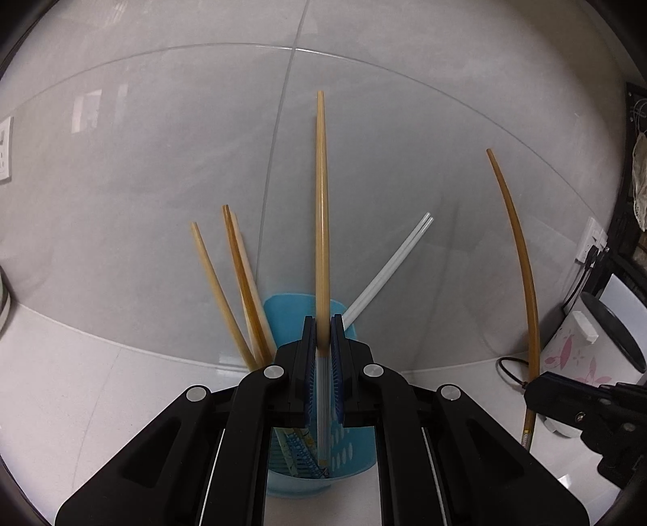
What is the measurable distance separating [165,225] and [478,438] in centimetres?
23.1

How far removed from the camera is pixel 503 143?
6.53 inches

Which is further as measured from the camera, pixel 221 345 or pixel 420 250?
pixel 221 345

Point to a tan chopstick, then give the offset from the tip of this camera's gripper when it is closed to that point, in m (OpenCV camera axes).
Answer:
[322,210], offset (0.001, -0.065, 0.003)

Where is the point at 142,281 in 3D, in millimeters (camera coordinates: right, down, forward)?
(-175, 15, 197)

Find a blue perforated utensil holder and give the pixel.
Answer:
(339, 454)

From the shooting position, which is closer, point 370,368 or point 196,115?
point 370,368

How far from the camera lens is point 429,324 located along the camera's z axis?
268mm

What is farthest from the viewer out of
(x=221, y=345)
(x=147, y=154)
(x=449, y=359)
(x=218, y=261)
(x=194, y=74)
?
(x=449, y=359)

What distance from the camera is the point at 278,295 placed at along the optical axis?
8.35 inches

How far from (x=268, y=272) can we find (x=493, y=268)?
248mm

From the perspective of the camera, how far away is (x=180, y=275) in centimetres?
19.9

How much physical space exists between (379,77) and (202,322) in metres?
0.27

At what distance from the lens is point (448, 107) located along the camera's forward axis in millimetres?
150

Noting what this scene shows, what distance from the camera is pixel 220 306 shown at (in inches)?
8.49

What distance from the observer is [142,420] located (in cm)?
17.3

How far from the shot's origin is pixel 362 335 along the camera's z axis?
0.26 metres

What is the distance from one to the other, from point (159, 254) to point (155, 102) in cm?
13.0

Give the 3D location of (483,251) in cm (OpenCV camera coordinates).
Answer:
(17.3, -1.6, 22.5)
